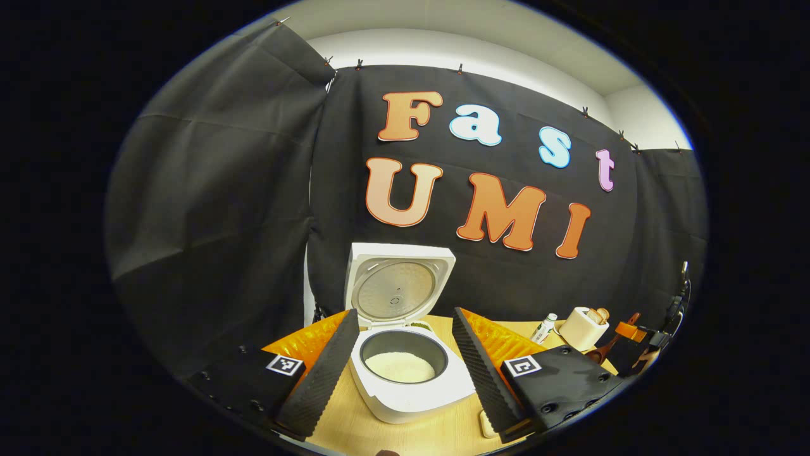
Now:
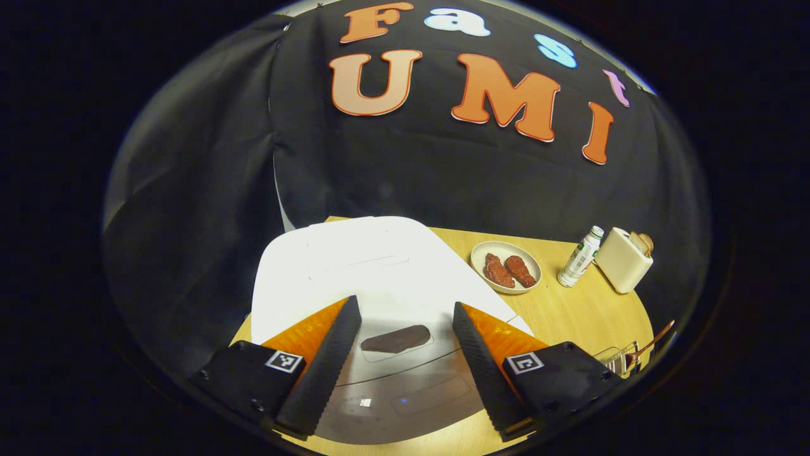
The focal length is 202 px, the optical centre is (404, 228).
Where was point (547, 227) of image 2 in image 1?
[521, 311]
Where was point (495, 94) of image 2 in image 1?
[491, 214]
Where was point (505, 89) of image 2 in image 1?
[500, 209]
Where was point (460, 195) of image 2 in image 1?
[454, 291]
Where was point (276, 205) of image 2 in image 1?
[304, 280]
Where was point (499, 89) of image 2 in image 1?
[495, 209]
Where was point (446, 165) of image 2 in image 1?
hidden
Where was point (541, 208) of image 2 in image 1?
[516, 299]
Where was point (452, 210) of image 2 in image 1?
[446, 302]
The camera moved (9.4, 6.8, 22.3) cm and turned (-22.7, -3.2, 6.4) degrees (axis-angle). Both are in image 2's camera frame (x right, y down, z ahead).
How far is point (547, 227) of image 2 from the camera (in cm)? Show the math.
In image 1: (521, 311)
Lens distortion: too large to triangulate
Estimated depth: about 65.3 cm
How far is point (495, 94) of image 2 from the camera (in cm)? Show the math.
In image 1: (491, 214)
Lens distortion: too large to triangulate
Estimated depth: about 41.6 cm
